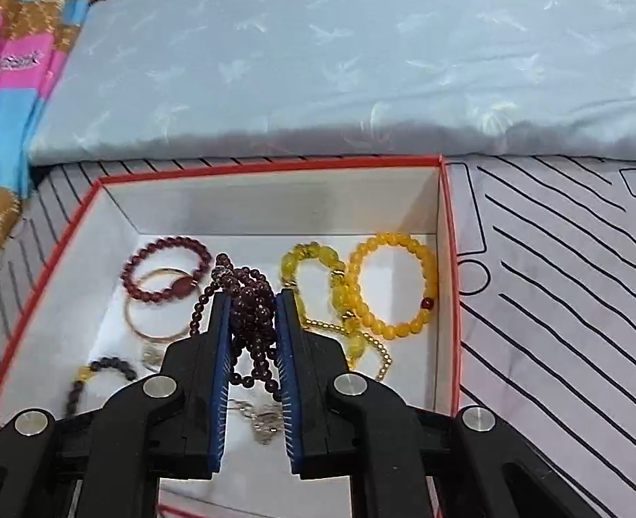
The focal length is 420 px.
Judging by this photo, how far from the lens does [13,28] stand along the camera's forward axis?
0.447 m

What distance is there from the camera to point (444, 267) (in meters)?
0.209

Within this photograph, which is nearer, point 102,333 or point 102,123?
point 102,333

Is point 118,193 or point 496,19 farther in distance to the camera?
point 496,19

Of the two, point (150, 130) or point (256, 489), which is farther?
point (150, 130)

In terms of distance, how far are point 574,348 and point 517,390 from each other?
0.042 m

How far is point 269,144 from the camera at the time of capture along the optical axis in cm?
30.1

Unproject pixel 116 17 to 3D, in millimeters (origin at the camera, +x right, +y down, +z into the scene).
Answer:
(-312, -379, 524)

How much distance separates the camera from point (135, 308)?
26.7 cm

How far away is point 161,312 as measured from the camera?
0.263 meters

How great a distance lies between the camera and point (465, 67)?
0.968ft

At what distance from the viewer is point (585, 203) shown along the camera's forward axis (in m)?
0.245

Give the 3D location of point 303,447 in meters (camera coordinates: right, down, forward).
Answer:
(-0.002, 0.034, 0.070)

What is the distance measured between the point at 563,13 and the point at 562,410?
1.239 feet

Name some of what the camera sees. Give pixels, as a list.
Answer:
- red box (448, 290)
- yellow bead bracelet (392, 283)
- dark red bead bracelet (150, 256)
- thin gold bangle (136, 323)

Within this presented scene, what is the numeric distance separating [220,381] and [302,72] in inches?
12.05

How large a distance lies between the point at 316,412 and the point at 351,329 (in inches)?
6.18

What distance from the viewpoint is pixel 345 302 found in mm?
242
